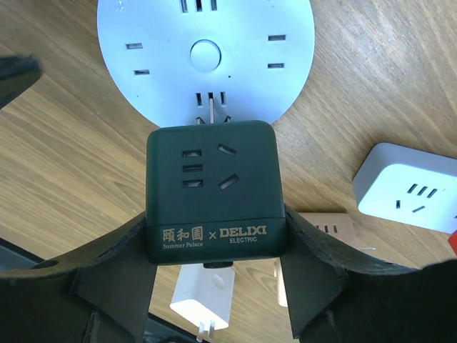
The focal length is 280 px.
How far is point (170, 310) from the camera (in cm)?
37.6
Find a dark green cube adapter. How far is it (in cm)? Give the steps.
Position in the image: (215, 203)
Endpoints: (208, 124), (218, 261)
Size in the image = sqrt((218 - 208)^2 + (261 - 124)^2) = 137 px
Actual size: about 5.5 cm
Distance = focal length * actual size / size in the image = 280 * 5.5 / 137 = 11.2 cm
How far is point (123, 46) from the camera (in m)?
0.130
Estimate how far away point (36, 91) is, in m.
0.192
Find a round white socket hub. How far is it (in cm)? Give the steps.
Position in the image: (176, 53)
Endpoints: (106, 63), (310, 63)
Size in the image = 310 - 106 = 204 px
Actual size: about 9.8 cm
Distance = focal length * actual size / size in the image = 280 * 9.8 / 204 = 13.5 cm
